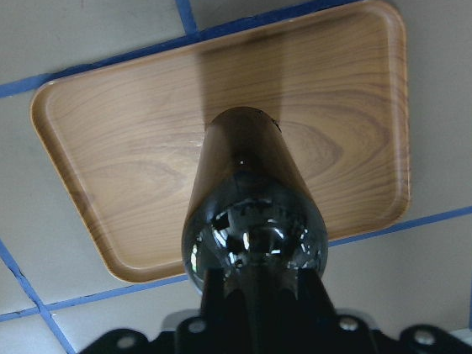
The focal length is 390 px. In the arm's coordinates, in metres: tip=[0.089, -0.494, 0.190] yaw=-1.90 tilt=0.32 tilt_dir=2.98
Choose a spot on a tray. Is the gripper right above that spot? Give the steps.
Tray: pixel (119, 127)
Going straight down, the gripper lands at: (231, 123)
Gap right in the image ≈ -0.098 m
Gap up in the image ≈ 0.001 m
Image right, in the arm's axes = (cos(yaw), sin(yaw)) = (cos(-1.90), sin(-1.90)) = (-0.323, -0.946)
Image up, in the arm's axes = (-sin(yaw), cos(yaw)) = (0.946, -0.323)
Move = gap right × image right + gap up × image up = -0.098 × (-0.323, -0.946) + 0.001 × (0.946, -0.323) = (0.033, 0.092) m
Goal = tip + move = (0.089, -0.494) + (0.033, 0.092) = (0.122, -0.402) m
Distance to move = √(0.033² + 0.092²) = 0.098 m
Lined up (within 0.02 m)? 0.098 ≥ 0.02, so no
